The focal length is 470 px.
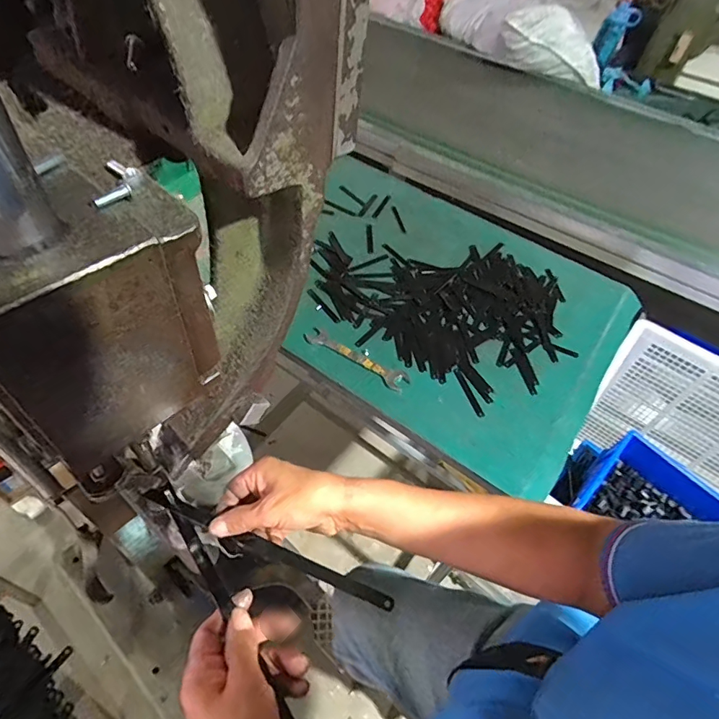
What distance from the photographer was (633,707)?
26.1 cm

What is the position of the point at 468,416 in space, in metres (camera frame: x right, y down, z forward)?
(0.181, 0.094, 0.783)

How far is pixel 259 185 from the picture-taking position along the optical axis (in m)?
0.219

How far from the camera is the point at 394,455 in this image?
163.8 centimetres

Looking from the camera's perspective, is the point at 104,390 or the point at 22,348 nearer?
the point at 22,348

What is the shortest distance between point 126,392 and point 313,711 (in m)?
1.301

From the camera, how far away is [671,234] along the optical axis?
3.686ft

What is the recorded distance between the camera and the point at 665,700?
0.807 feet

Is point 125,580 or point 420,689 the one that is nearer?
point 420,689

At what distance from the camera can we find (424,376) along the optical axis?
82.7 centimetres

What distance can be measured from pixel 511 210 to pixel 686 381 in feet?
2.218

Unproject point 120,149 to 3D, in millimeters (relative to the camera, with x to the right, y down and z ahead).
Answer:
(-124, -109, 243)

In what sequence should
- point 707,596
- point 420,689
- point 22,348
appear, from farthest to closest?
point 420,689 → point 707,596 → point 22,348

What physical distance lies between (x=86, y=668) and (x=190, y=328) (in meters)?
1.411

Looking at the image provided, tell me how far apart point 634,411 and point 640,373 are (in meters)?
0.176

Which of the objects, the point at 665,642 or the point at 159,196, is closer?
the point at 159,196

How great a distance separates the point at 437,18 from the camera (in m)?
2.266

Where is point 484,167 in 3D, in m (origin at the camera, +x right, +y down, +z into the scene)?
(0.328, -0.504, 1.235)

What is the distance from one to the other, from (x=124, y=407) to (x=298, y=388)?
4.953 ft

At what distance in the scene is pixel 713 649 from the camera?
0.238m

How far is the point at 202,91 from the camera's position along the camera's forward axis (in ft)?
0.697

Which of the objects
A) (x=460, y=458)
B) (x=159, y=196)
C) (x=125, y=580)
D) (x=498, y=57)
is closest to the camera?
(x=159, y=196)

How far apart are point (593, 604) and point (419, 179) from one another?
1.207 meters
